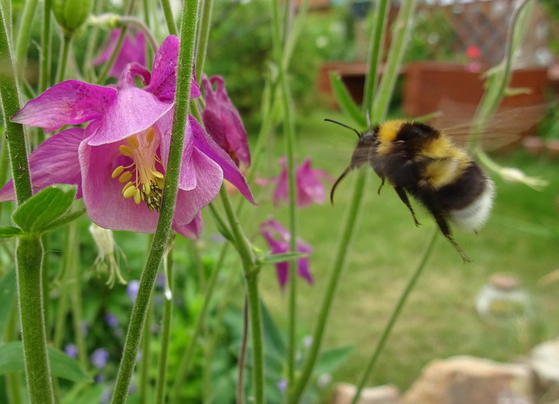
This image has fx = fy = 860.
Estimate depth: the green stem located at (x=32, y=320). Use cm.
Roughly 17 cm
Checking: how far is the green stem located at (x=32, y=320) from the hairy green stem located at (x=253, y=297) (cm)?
Roughly 5 cm
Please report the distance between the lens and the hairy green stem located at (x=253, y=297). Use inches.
Roughly 8 in
